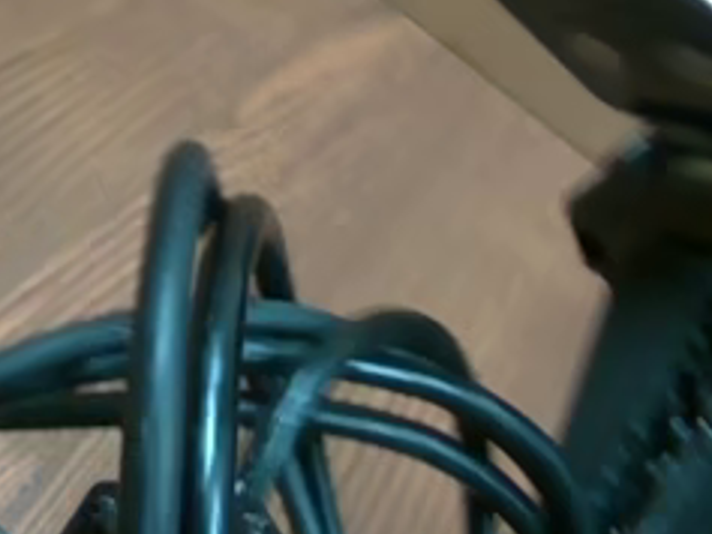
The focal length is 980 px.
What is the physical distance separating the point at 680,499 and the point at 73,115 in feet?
1.673

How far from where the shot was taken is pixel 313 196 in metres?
0.659

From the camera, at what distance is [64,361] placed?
97 mm

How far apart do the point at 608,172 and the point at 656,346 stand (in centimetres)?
4.3

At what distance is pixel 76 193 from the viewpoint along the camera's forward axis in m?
0.555

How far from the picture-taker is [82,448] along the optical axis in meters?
0.470

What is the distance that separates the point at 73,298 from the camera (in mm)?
514

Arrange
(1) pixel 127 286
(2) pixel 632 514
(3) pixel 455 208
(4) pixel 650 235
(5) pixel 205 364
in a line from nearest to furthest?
(5) pixel 205 364, (2) pixel 632 514, (4) pixel 650 235, (1) pixel 127 286, (3) pixel 455 208

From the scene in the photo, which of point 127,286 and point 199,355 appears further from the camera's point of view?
point 127,286

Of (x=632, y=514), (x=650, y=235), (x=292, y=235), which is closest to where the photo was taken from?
(x=632, y=514)

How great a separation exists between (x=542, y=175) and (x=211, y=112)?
291mm

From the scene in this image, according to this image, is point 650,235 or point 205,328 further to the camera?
point 650,235

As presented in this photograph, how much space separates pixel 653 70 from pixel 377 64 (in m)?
0.657

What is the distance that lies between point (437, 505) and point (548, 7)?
0.455 metres

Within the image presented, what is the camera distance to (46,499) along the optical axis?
0.446m

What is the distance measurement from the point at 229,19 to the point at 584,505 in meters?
0.633

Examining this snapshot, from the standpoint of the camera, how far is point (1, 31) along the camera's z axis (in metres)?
0.597

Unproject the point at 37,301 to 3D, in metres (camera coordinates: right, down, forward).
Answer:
(-0.168, 0.019, 0.501)

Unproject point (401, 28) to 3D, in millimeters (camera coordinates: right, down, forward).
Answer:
(37, -203, 836)

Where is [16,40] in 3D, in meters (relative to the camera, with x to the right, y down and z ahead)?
(-0.219, -0.147, 0.600)

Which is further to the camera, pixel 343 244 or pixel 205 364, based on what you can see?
pixel 343 244

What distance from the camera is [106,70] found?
2.056ft

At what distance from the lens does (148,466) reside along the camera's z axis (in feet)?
0.259
